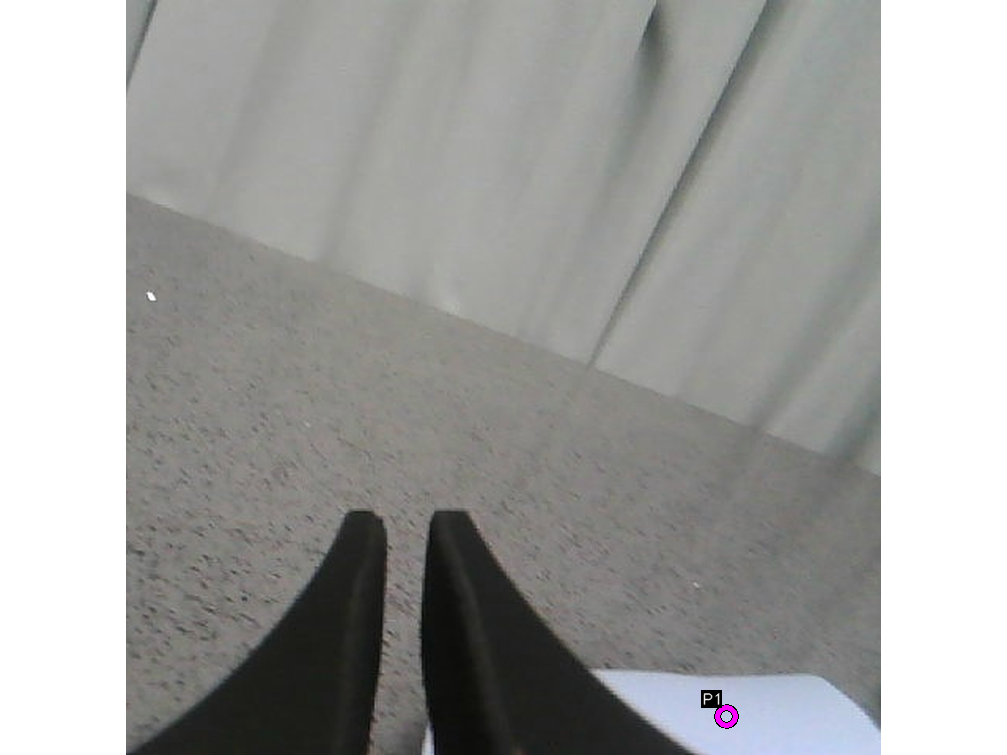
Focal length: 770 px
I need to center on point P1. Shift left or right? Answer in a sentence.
I'm going with right.

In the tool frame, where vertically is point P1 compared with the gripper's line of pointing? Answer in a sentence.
Shift 4.0 inches down to line up.

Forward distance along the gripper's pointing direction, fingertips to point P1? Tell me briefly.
2.8 inches forward.

